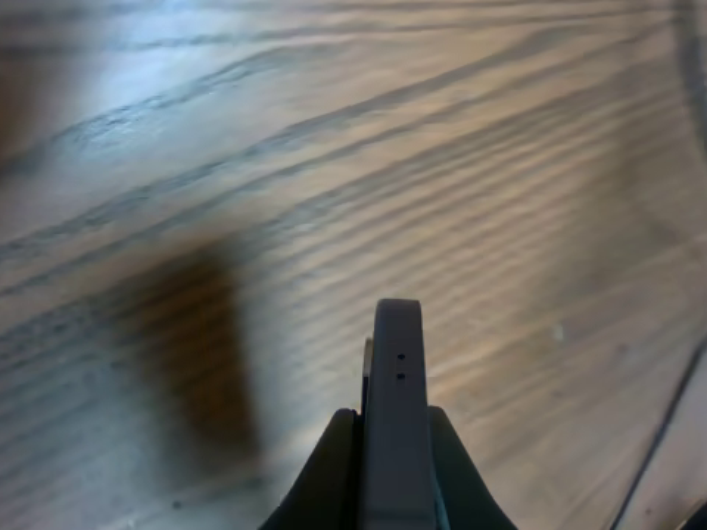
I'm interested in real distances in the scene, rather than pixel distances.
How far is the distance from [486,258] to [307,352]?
80mm

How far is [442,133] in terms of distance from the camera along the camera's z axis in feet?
0.51

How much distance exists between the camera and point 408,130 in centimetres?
14.8

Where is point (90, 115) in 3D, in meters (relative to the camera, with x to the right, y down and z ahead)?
(-0.057, -0.032, 0.106)

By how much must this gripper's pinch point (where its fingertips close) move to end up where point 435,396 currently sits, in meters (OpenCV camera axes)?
(0.031, 0.021, 0.103)

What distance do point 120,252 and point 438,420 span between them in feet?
0.28

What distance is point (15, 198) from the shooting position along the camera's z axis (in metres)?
0.10

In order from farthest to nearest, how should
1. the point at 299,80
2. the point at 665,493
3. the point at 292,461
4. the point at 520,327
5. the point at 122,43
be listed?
the point at 665,493
the point at 520,327
the point at 292,461
the point at 299,80
the point at 122,43

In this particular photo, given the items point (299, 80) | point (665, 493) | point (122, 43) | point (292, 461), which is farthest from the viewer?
point (665, 493)

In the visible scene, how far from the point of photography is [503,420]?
0.23 metres

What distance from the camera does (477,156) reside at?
0.17 m

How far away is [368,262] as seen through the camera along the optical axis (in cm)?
15.7

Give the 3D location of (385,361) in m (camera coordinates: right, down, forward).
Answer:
(0.006, 0.018, 0.089)

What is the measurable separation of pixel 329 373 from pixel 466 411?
8.2 centimetres

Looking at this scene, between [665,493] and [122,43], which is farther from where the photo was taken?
[665,493]

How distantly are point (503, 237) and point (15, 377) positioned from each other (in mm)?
160

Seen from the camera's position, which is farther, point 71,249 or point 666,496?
point 666,496

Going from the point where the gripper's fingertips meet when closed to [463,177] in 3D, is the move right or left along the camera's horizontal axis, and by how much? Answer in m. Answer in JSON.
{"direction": "right", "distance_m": 0.035}

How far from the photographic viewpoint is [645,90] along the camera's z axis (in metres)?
0.20

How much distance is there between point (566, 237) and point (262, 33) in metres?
0.15

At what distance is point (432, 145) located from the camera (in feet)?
0.51

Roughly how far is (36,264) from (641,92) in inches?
9.08

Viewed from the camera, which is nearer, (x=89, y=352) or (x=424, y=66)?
(x=89, y=352)

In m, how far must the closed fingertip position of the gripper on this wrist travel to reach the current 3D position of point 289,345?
0.06

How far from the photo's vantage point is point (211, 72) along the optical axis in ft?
0.38

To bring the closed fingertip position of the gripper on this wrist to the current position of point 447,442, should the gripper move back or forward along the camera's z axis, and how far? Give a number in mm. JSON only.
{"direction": "back", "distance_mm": 19}

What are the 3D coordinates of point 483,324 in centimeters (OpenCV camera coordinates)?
(5.5, 2.5, 19.9)
